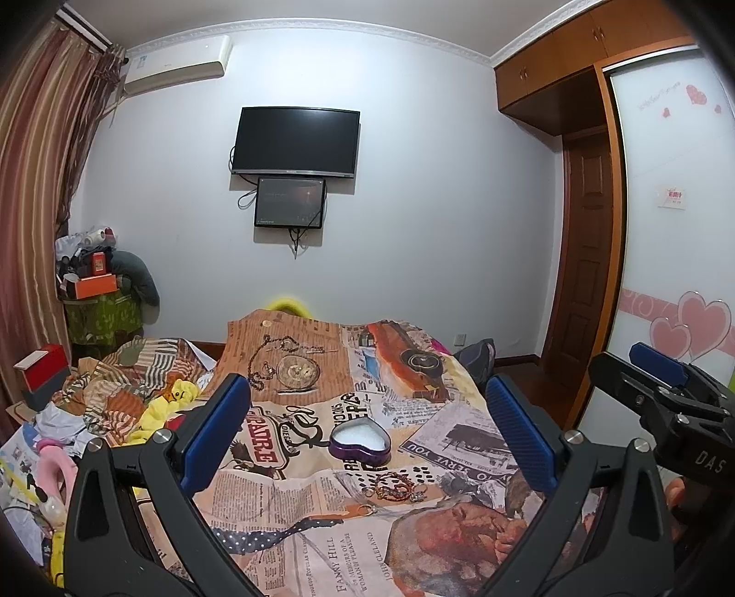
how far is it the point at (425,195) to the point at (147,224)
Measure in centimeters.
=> Approx. 183.9 centimeters.
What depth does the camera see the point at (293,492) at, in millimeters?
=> Approx. 326 millimeters.
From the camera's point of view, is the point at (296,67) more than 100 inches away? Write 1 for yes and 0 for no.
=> 0
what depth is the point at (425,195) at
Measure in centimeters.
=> Approx. 170.8 centimeters.
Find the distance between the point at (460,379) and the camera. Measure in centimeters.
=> Approx. 89.5 centimeters.
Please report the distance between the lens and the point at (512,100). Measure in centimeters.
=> Approx. 148.0 centimeters.
